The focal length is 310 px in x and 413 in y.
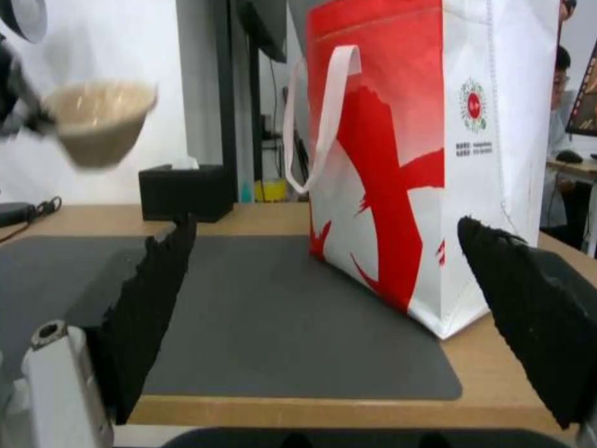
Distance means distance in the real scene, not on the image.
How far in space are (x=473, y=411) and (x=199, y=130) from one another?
36.94 inches

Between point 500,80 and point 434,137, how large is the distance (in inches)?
4.25

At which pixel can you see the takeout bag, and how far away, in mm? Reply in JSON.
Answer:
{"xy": [402, 153], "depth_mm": 340}

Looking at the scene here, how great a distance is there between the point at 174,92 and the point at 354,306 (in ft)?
2.438

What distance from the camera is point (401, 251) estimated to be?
36.0 cm

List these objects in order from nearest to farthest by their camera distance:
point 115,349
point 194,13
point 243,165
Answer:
point 115,349, point 194,13, point 243,165

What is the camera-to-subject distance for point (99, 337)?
7.2 centimetres

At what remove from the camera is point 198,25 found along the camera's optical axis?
3.234 ft

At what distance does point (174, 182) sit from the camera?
75.4cm

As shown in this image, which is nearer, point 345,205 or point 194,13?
point 345,205

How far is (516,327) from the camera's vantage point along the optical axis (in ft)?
0.311

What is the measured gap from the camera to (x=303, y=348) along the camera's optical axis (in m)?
0.358

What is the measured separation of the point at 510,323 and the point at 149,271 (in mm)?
111

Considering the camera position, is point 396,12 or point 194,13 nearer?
point 396,12

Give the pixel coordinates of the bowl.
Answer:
(98,122)

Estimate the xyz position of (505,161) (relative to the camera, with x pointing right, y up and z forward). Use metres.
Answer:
(0.243, 0.055, 0.359)

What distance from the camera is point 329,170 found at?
425 mm

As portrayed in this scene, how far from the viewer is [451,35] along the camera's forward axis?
12.58 inches

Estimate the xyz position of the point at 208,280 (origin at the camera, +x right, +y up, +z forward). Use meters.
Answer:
(-0.143, -0.068, 0.498)
